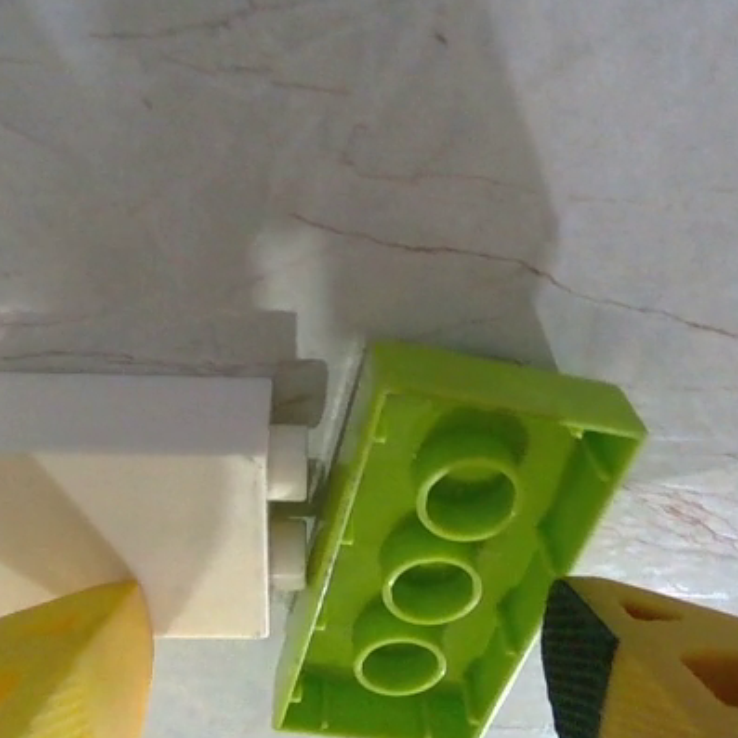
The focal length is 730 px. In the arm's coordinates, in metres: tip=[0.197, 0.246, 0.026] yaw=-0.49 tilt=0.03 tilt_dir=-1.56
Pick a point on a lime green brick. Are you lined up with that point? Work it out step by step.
Lime green brick: pixel (480, 467)
Spot straight below the gripper: (347, 565)
Gap right in the picture ~ 0.017 m
Gap up in the picture ~ 0.018 m
Picture right, in the arm's axes = (cos(yaw), sin(yaw)) = (cos(-0.49), sin(-0.49)) = (0.882, -0.471)
Picture up, in the arm's axes = (-sin(yaw), cos(yaw)) = (0.471, 0.882)
Move = gap right * picture right + gap up * picture up = 0.017 * (0.882, -0.471) + 0.018 * (0.471, 0.882) = (0.023, 0.008) m
Goal = tip + move = (0.197, 0.246) + (0.023, 0.008) = (0.220, 0.254) m
Length of the move = sqrt(0.023**2 + 0.008**2) = 0.024 m
Lined up (within 0.02 m)? 0.024 >= 0.02, so no
